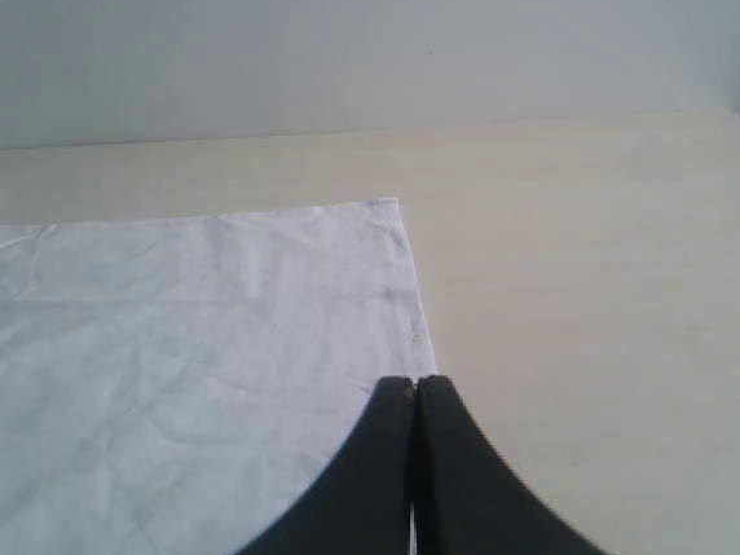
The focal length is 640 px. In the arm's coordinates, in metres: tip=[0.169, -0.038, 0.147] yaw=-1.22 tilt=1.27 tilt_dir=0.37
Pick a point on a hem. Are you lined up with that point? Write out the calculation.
Hem: at (421, 311)
Where the gripper would land if lowered straight down: below the image
Gap right in the image ≈ 0.002 m
Gap up in the image ≈ 0.232 m
Image right, in the arm's axes = (cos(yaw), sin(yaw)) = (cos(-1.22), sin(-1.22)) = (0.344, -0.939)
Image up, in the arm's axes = (-sin(yaw), cos(yaw)) = (0.939, 0.344)
Move = gap right · image right + gap up · image up = 0.002 · (0.344, -0.939) + 0.232 · (0.939, 0.344) = (0.219, 0.078) m
New position = tip + move = (0.169, -0.038) + (0.219, 0.078) = (0.388, 0.040) m
Length of the move = √(0.219² + 0.078²) = 0.232 m
Lined up (within 0.02 m)? 0.232 ≥ 0.02, so no
